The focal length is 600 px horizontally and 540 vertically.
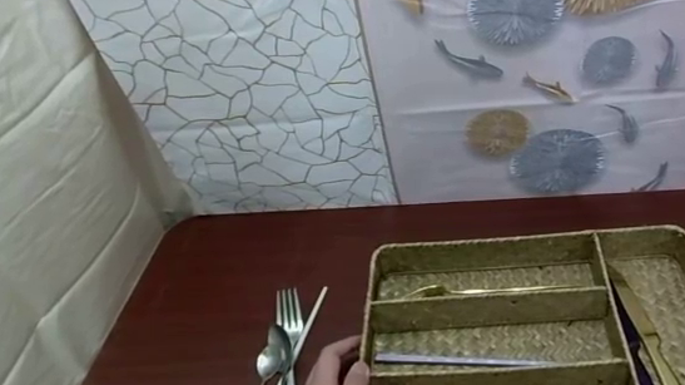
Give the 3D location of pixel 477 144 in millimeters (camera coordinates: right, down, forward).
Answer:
(167, -64, 742)

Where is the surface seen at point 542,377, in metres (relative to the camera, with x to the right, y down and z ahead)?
(0.187, 0.191, 0.574)

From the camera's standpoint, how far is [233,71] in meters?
0.685

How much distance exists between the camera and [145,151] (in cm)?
83.8

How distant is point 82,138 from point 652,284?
63.2cm

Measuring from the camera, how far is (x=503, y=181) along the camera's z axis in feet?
2.558

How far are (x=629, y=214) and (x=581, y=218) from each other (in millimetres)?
61

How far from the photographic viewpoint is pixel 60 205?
67.2 centimetres

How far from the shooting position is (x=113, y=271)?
773mm

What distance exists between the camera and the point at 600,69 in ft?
2.042

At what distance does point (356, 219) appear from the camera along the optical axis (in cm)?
85.3

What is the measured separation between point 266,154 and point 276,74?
0.437 feet

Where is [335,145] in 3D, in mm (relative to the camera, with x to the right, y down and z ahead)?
(-9, -64, 758)

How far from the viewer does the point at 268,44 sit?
2.143ft

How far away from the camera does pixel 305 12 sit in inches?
24.48
